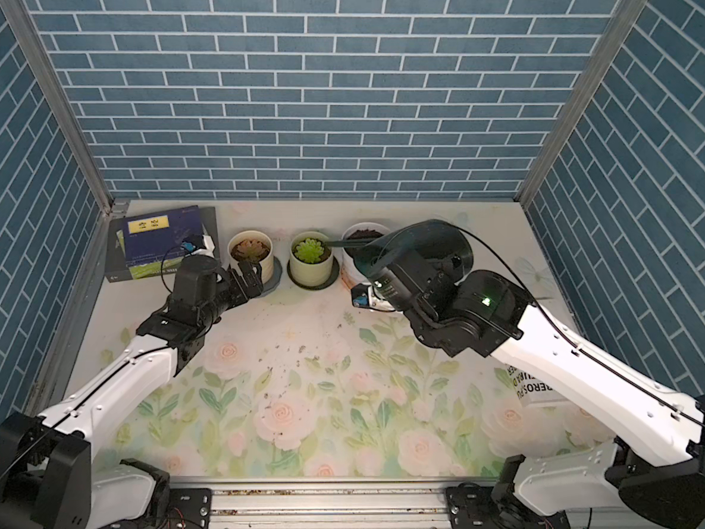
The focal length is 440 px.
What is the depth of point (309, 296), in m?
1.037
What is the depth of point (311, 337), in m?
0.969
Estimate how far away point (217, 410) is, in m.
0.866
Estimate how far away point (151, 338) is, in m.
0.595
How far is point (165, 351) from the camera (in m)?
0.576
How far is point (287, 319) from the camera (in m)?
0.999
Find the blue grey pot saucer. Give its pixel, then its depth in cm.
(270, 285), 104.3 cm
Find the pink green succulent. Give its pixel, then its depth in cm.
(253, 250), 101.3 cm
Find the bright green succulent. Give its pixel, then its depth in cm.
(310, 250), 100.3 cm
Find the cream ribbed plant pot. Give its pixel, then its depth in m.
(267, 266), 1.005 m
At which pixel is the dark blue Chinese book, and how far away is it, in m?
(156, 235), 1.053 m
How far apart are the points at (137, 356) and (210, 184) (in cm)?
74.0
